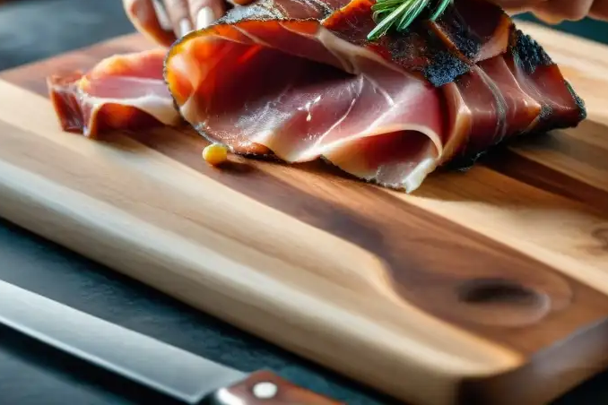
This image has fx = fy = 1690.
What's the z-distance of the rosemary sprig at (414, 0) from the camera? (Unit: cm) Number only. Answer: 109.8
